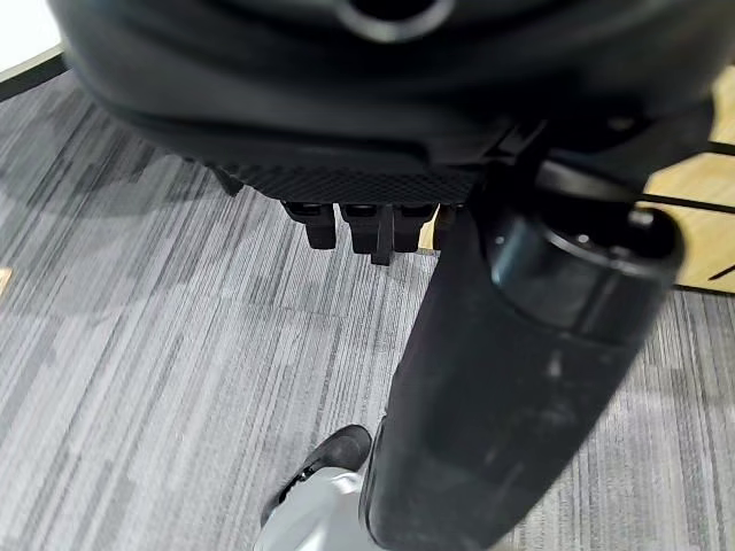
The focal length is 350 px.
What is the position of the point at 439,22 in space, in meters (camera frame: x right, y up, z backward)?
(0.006, 0.031, -0.040)

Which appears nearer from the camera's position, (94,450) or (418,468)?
(418,468)

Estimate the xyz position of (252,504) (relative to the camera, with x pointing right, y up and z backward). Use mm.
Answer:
(-206, -330, -536)

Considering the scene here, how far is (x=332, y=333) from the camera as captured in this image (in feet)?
2.099

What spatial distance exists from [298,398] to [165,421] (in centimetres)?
22.2

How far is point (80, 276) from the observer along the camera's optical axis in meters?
0.695

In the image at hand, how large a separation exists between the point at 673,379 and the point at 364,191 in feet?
2.458

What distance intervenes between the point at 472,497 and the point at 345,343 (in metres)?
0.576

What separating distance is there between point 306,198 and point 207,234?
0.732m

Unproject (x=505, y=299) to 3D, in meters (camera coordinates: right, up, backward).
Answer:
(0.018, -0.001, -0.051)

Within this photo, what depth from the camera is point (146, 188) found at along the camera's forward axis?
2.554 ft

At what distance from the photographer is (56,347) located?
2.092 feet

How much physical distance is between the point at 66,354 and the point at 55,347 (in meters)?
0.028

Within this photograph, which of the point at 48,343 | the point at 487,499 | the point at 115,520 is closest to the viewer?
the point at 487,499

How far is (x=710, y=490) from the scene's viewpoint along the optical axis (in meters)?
0.542

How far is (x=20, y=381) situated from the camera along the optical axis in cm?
61.2

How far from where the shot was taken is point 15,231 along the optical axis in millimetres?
740

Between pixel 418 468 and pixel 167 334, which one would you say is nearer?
pixel 418 468

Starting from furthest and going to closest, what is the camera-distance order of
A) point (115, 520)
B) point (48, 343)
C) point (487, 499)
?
point (48, 343) → point (115, 520) → point (487, 499)

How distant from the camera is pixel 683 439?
22.52 inches

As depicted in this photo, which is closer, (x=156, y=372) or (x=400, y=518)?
(x=400, y=518)

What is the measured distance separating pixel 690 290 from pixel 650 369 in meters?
0.187

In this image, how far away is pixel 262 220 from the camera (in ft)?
2.433
